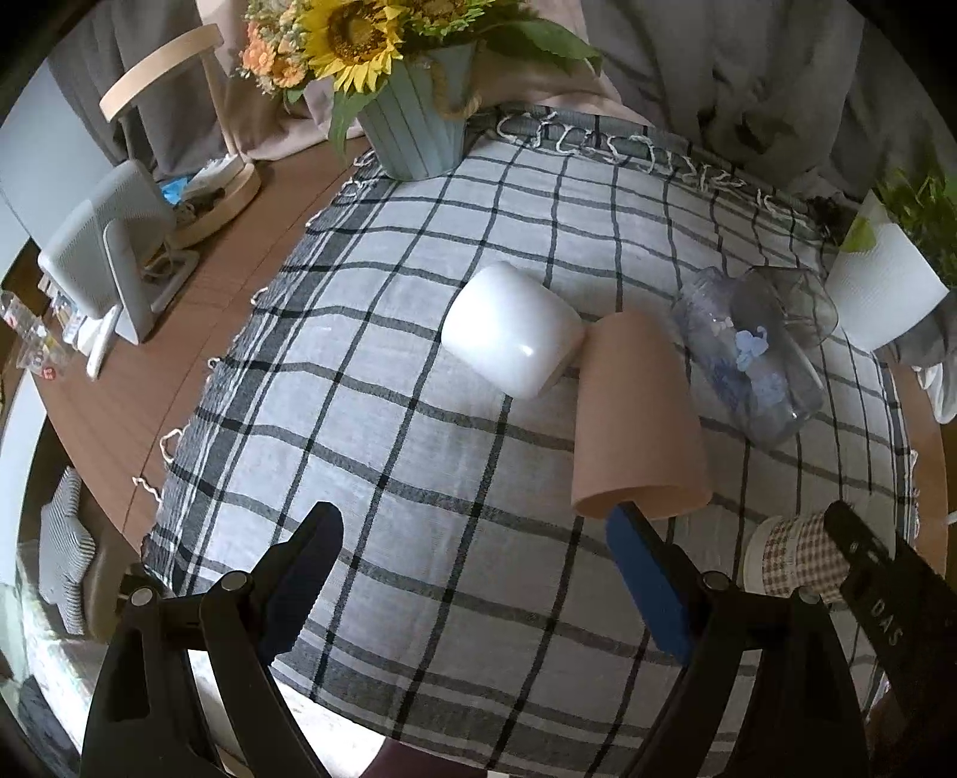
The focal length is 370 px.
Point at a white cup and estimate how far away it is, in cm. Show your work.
Position in the image: (513, 330)
Opposite edges: (460, 292), (564, 369)
Apparent size = sqrt((564 - 460)^2 + (369 - 292)^2) = 129 px
Physical size ≈ 7.1 cm
Depth = focal length * physical size / apparent size = 370 * 7.1 / 129 = 20.4 cm
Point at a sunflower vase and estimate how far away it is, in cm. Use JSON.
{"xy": [413, 125], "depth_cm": 28.5}
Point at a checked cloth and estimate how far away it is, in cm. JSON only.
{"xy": [477, 628], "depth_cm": 17.9}
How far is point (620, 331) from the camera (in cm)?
19.0
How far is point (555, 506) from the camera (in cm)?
20.5
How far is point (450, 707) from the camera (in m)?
0.158
